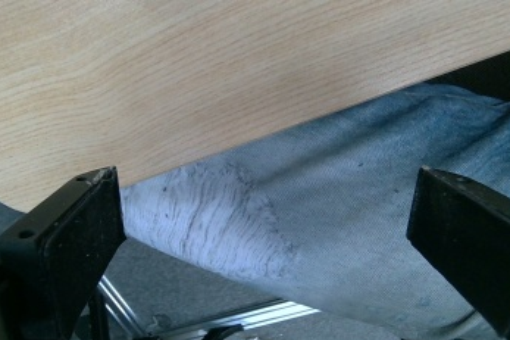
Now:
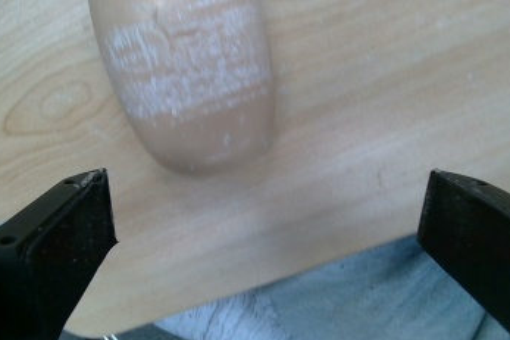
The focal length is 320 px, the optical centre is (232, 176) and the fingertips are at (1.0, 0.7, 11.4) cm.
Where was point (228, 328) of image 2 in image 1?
[213, 234]
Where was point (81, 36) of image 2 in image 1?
out of view
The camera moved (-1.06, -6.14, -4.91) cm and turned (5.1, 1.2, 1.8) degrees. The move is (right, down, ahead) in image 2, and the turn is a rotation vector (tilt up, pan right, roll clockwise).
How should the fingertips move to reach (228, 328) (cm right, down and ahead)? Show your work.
Same point in image 1: (213, 234)
Lens distortion: small
With the camera's turn undone = (213, 234) rotated by (-5.1, -1.2, -1.8) degrees = (208, 265)
Disparity in y = 265 - 328 = -63 px
Pixels from centre = 265 - 176 = 89 px
Depth = (focal length · move down - pixels from centre · move ahead) / disparity = (320 · (-6.14) - 89 · (-4.91)) / (-63) = (-1964.8 - (-436.99)) / (-63) = -1527.81 / (-63) = 24.3 cm
Right of the camera = (x - centre x) · depth / focal length = (228 - 232) · 24.3 / 320 = -0.3 cm
Down from the camera = (y - centre y) · depth / focal length = (328 - 176) · 24.3 / 320 = 11.5 cm
Offset = (right, down, depth) - fingertips = (-0.3, 11.5, 24.3) - (1.0, 0.7, 11.4) = (-1.3, 10.8, 12.9) cm
Between the fingers? no
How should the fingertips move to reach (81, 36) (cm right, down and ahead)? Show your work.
Same point in image 1: out of view, so can't triangulate
Estimated depth ≈ 12.4 cm
Right of the camera = (x - centre x) · depth / focal length = (81 - 232) · 12.4 / 320 = -5.9 cm
Down from the camera = (y - centre y) · depth / focal length = (36 - 176) · 12.4 / 320 = -5.4 cm
Offset = (right, down, depth) - fingertips = (-5.9, -5.4, 12.4) - (1.0, 0.7, 11.4) = (-6.9, -6.1, 1.0) cm
Between the fingers? no
